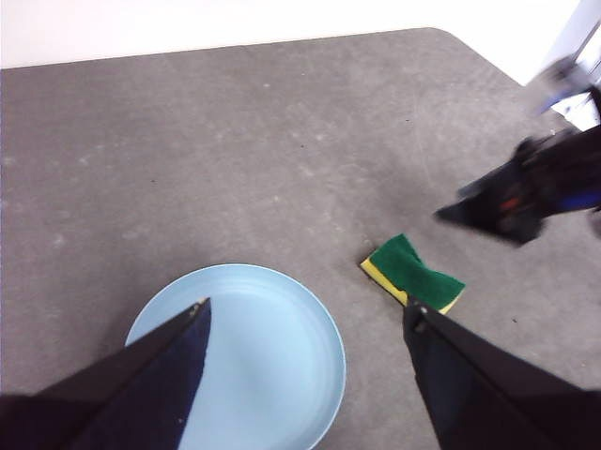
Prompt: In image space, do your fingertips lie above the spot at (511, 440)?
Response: Yes.

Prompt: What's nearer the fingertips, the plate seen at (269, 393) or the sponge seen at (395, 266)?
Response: The plate.

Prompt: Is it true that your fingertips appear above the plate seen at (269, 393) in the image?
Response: Yes.

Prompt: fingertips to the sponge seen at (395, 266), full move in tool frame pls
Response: 0.103 m to the right / 0.149 m down / 0.337 m forward.

